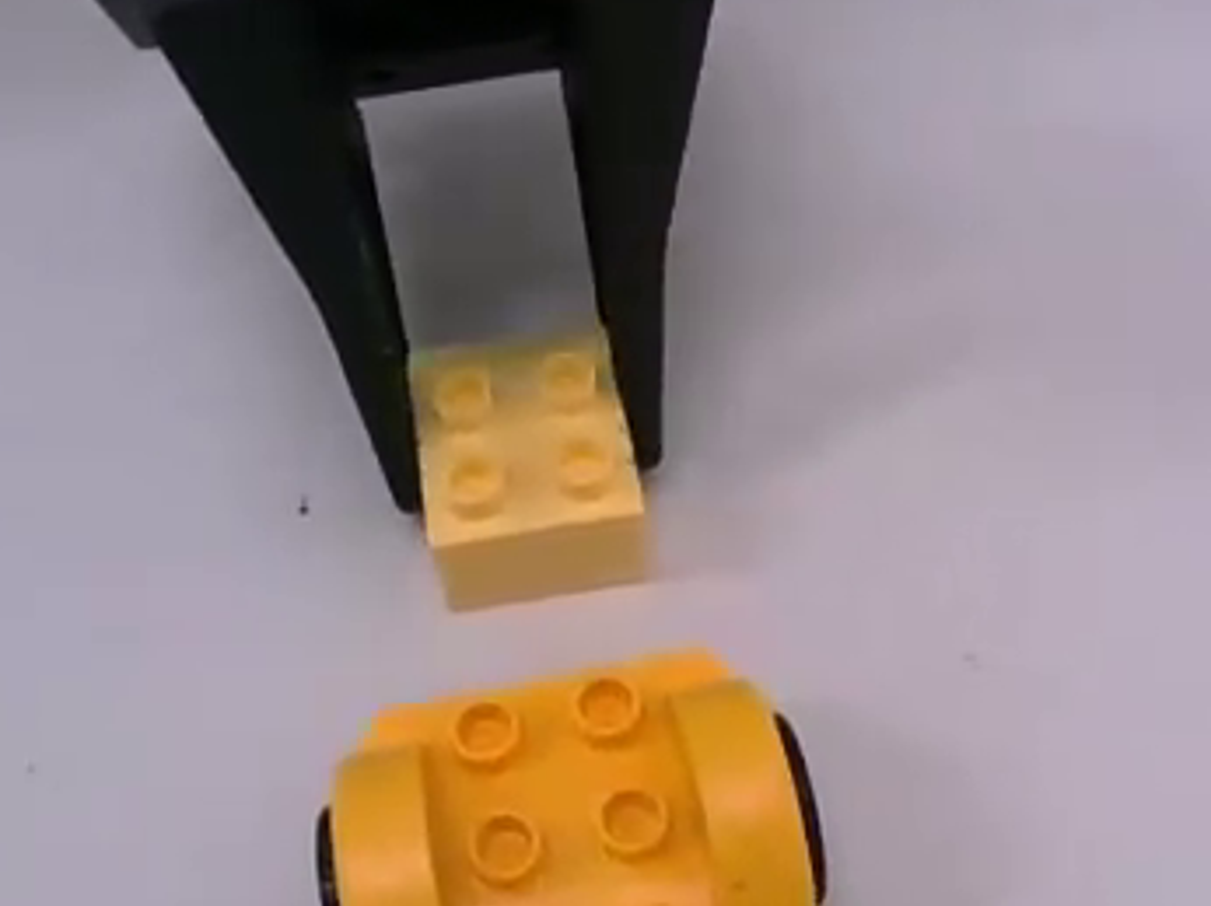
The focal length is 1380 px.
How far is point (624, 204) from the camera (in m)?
0.193
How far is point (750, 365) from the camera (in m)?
0.237
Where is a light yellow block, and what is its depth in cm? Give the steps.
Position in the image: (530, 477)
Opposite edges: (513, 345), (544, 595)
Span in the image = √((544 − 513)² + (595 − 345)²) = 252 px
True span ≈ 3.9 cm
Depth = focal length × true span ÷ span in the image = 1380 × 3.9 ÷ 252 = 21.4 cm
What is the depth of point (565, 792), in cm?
17.4
